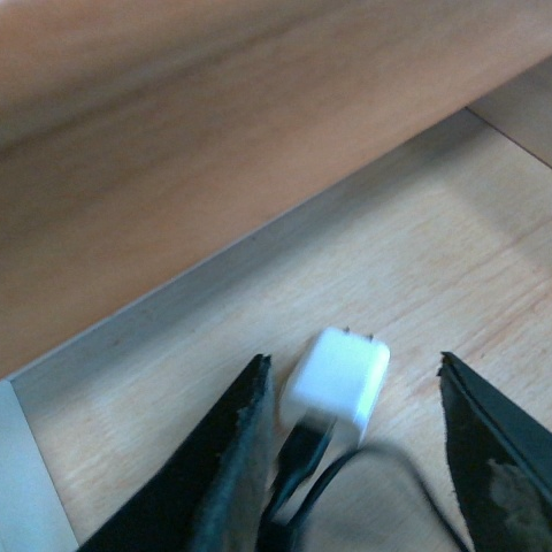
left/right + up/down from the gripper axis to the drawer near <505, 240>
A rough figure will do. 4 inches right, 2 inches down
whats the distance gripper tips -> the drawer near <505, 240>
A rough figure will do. 8 inches
